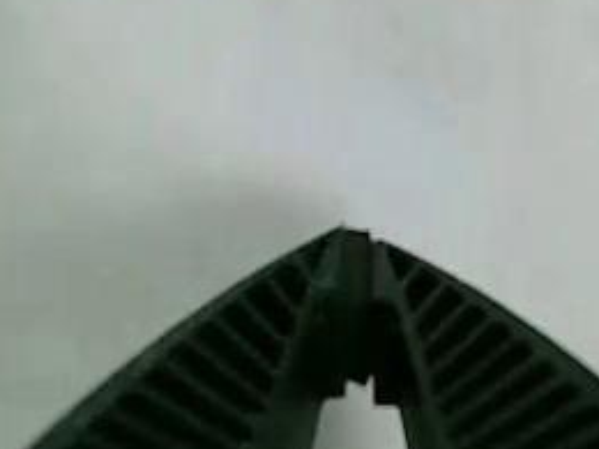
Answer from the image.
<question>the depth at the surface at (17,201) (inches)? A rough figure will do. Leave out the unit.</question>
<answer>6</answer>
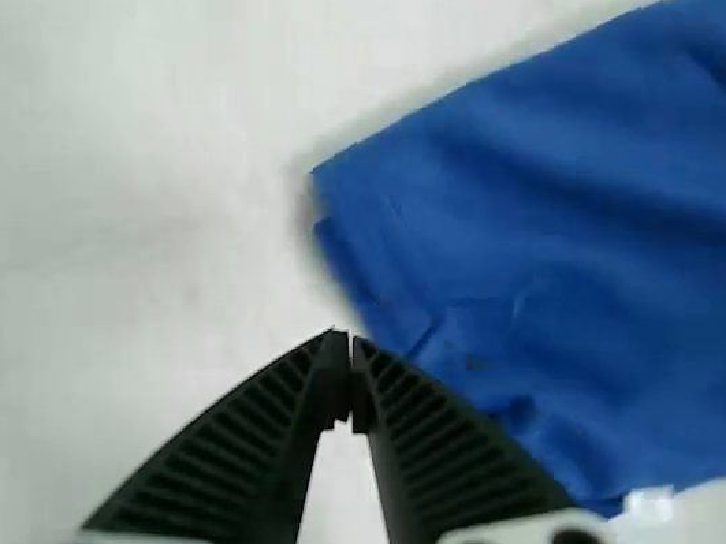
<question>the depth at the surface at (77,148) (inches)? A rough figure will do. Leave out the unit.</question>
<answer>9</answer>
